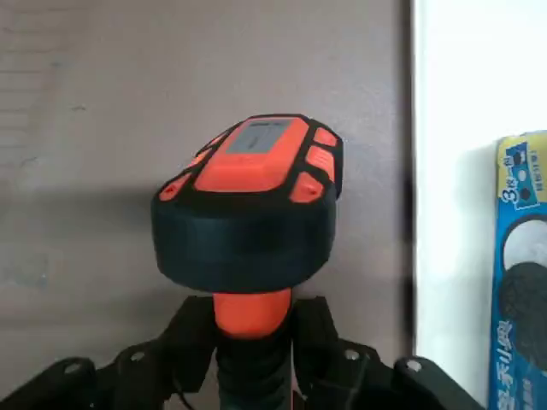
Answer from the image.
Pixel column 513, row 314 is 1.6 centimeters above the table.
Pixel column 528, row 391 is 2.6 centimeters above the table.
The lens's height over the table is 19.5 centimeters.
